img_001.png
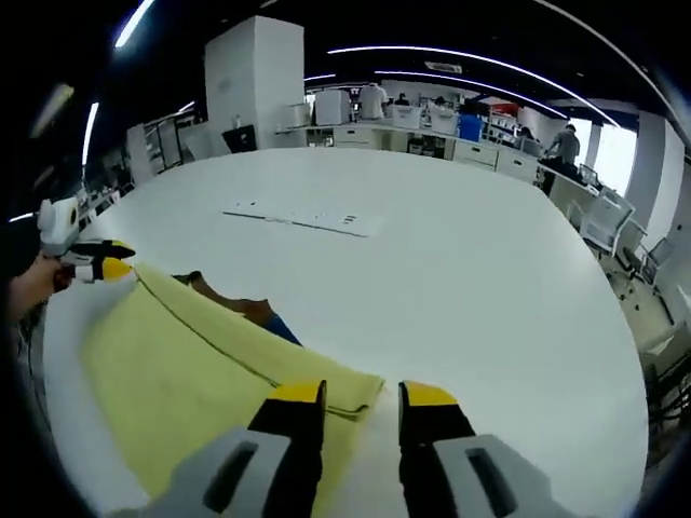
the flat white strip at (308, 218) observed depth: 33.3 cm
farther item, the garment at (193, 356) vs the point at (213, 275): the point at (213, 275)
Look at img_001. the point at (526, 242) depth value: 29.5 cm
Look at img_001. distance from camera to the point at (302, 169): 56.6 cm
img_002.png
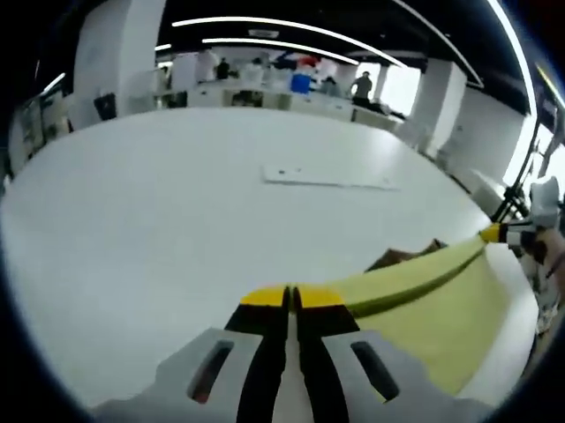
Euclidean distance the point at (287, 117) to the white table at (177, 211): 59.0 cm
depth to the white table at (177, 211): 20.3 cm
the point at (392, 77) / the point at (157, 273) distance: 640.5 cm
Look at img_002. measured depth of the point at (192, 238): 17.8 cm
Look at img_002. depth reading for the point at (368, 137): 66.3 cm
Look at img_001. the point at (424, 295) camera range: 21.3 cm
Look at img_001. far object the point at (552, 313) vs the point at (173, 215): the point at (173, 215)
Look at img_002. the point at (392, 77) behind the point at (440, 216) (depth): 368.9 cm
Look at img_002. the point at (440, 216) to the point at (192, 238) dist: 43.8 cm
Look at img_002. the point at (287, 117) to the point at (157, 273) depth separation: 52.4 cm
